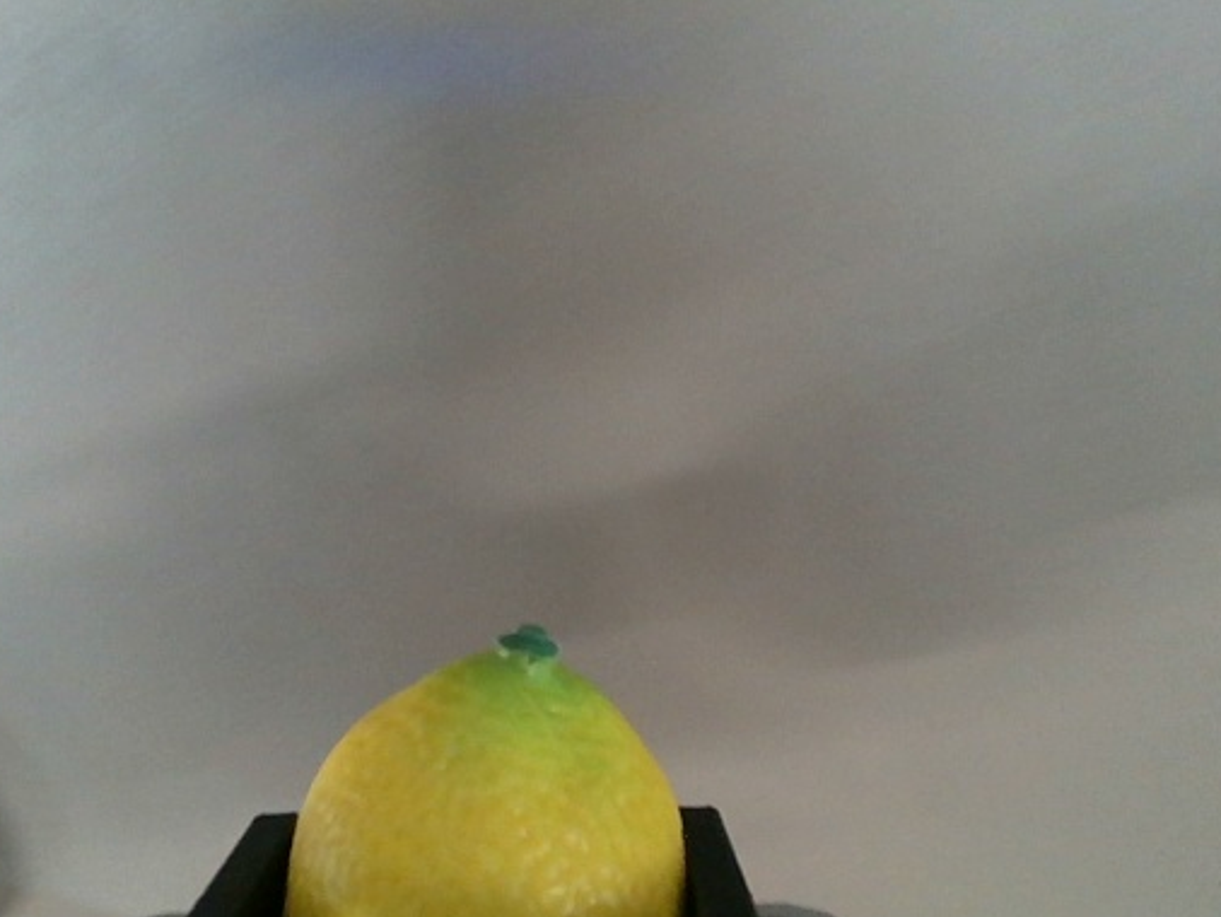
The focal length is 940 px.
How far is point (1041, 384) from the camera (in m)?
0.188
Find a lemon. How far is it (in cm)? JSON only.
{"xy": [486, 879], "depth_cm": 11.7}
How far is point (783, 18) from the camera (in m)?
0.159
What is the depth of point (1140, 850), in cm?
26.2
